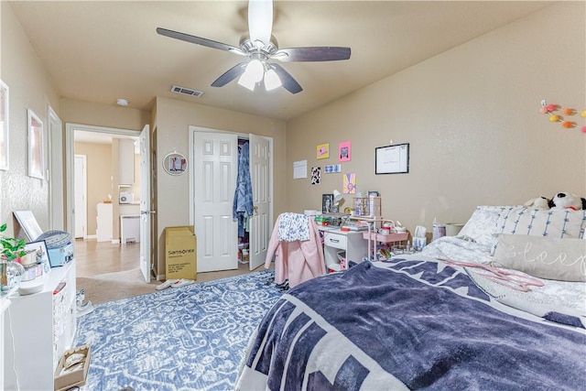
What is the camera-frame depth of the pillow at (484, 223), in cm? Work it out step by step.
Edge pixels: (492, 205), (478, 244)
Real size across the line of sight ≈ 28.7 cm
Apparent size = √((492 − 478)² + (244 − 205)²) = 41 px
Focal length ≈ 260 px
Depth = focal length × real size ÷ apparent size = 260 × 28.7 ÷ 41 = 182.0 cm
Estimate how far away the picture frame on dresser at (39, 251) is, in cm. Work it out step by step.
Edge pixels: (40, 240), (47, 268)
Real size across the line of sight ≈ 18.1 cm
Apparent size = √((47 − 40)² + (268 − 240)²) = 29 px
Depth = focal length × real size ÷ apparent size = 260 × 18.1 ÷ 29 = 162.3 cm
